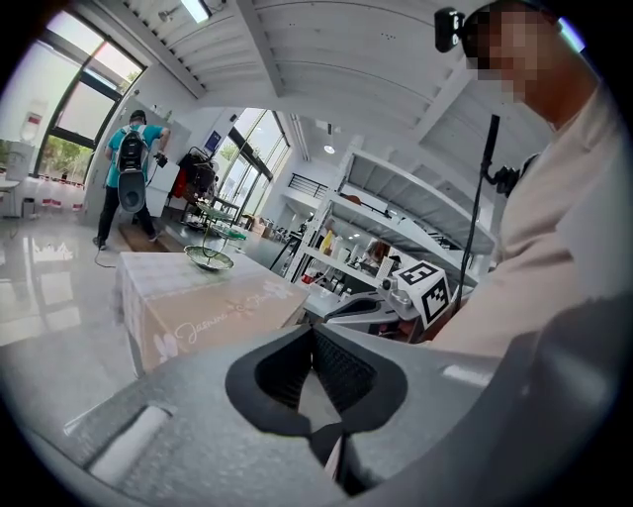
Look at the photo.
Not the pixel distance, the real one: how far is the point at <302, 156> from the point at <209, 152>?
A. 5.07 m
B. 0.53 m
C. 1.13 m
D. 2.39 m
A
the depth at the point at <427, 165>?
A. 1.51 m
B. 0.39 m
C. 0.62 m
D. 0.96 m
A
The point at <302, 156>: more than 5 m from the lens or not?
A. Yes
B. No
A
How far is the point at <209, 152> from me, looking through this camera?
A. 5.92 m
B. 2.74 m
B
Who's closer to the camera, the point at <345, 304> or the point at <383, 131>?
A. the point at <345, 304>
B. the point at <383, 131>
A
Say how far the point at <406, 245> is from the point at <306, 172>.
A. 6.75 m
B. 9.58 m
A
